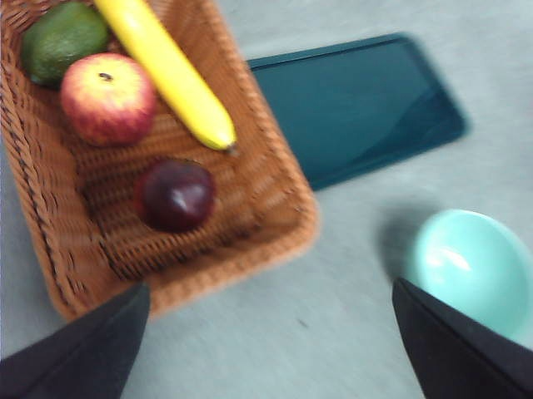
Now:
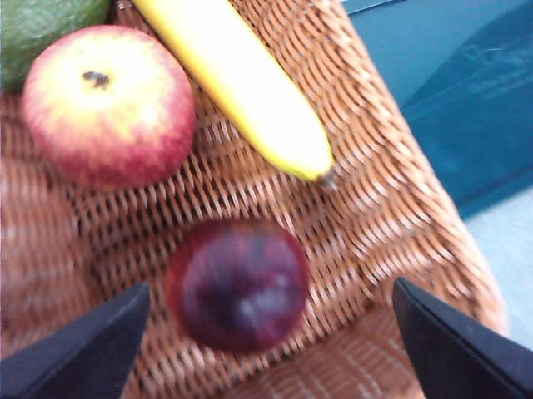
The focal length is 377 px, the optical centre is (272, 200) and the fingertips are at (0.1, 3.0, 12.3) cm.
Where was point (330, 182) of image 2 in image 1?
[233, 150]
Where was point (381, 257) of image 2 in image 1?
[264, 199]
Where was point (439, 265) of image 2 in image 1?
[290, 195]
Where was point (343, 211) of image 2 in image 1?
[244, 173]
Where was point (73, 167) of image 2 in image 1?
[88, 121]
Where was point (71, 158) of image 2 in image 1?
[88, 115]
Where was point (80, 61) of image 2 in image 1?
[97, 68]
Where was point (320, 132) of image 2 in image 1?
[229, 123]
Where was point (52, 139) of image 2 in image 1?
[80, 103]
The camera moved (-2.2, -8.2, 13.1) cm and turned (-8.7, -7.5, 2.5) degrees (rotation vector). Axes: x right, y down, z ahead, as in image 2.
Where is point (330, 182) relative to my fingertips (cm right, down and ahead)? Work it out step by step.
In image 1: (233, 150)
Lens distortion: small
Without the rotation = (233, 150) rotated by (8.7, 7.5, -2.5) degrees = (279, 91)
Disparity in y = 91 − 182 = -91 px
Pixels from centre = 91 − 200 = -109 px
Depth = (focal length × move down − pixels from centre × move ahead) / disparity = (377 × (-8.2) − (-109) × 13.1) / (-91) = (-3091.4 − (-1427.9)) / (-91) = -1663.5 / (-91) = 18.3 cm
Right of the camera = (x − centre x) × depth / focal length = (330 − 272) × 18.3 / 377 = 2.8 cm
Down from the camera = (y − centre y) × depth / focal length = (182 − 200) × 18.3 / 377 = -0.9 cm
From the fingertips = (right, down, depth) − fingertips = (2.8, -0.9, 18.3) − (0.1, 3.0, 12.3) = (2.7, -3.9, 6.0) cm
Between the fingers? no
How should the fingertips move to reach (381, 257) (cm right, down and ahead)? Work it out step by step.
In image 1: (264, 199)
Lens distortion: small
Without the rotation = (264, 199) rotated by (8.7, 7.5, -2.5) degrees = (312, 140)
Disparity in y = 140 − 257 = -117 px
Pixels from centre = 140 − 200 = -60 px
Depth = (focal length × move down − pixels from centre × move ahead) / disparity = (377 × (-8.2) − (-60) × 13.1) / (-117) = (-3091.4 − (-786)) / (-117) = -2305.4 / (-117) = 19.7 cm
Right of the camera = (x − centre x) × depth / focal length = (381 − 272) × 19.7 / 377 = 5.7 cm
Down from the camera = (y − centre y) × depth / focal length = (257 − 200) × 19.7 / 377 = 3.0 cm
From the fingertips = (right, down, depth) − fingertips = (5.7, 3.0, 19.7) − (0.1, 3.0, 12.3) = (5.6, 0.0, 7.4) cm
Between the fingers? no
